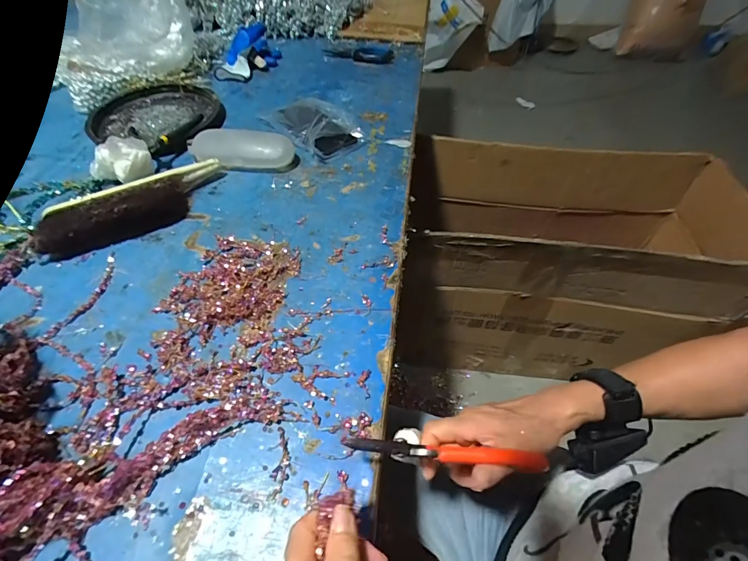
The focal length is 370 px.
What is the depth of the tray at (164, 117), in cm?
67.1
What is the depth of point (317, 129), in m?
0.62
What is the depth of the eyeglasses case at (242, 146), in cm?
58.0
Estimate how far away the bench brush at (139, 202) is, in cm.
50.7
